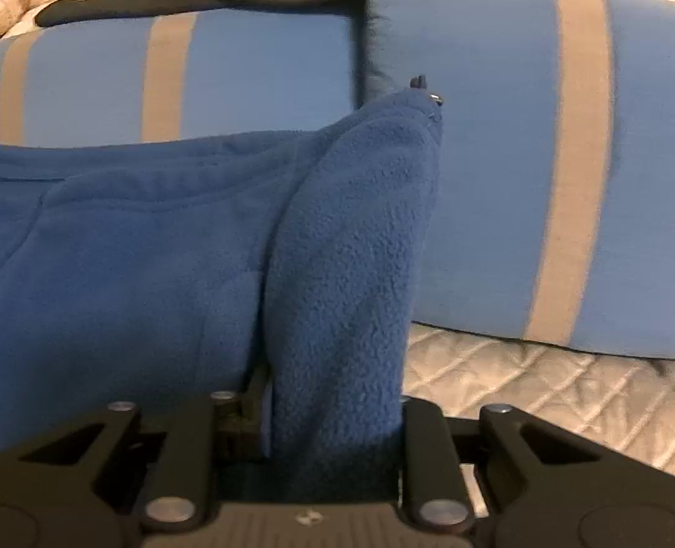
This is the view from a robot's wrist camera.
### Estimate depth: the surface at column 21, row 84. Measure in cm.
40.2cm, roughly.

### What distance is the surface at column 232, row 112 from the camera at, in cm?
Looks like 38.9cm.

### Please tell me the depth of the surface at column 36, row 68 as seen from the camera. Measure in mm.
Estimated at 397mm.

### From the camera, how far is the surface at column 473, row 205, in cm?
About 36.8cm from the camera.

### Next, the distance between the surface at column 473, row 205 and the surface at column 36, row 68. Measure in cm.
Around 46.7cm.

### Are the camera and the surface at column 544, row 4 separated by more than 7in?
yep

